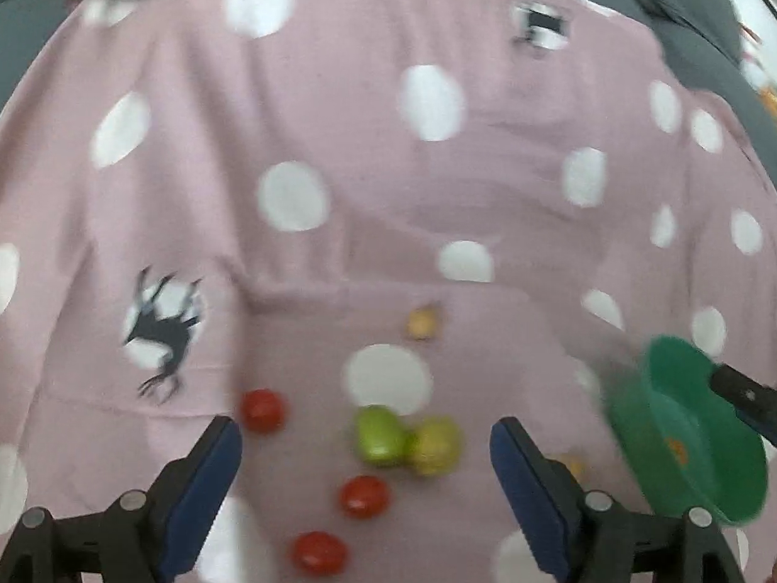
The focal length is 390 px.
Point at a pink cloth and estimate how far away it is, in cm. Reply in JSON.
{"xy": [306, 97], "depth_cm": 31.0}
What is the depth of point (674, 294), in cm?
43.6
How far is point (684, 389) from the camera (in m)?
0.32
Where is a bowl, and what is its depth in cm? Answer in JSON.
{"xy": [677, 406], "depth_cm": 32.1}
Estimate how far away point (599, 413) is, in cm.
27.0
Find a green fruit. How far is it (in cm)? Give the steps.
Pixel: (380, 445)
Edge pixels: (355, 436), (410, 436)
Size in pixels = 410 - 355 = 55 px
Physical size ~ 3.5 cm
Distance = focal length * physical size / size in pixels = 390 * 3.5 / 55 = 24.8 cm
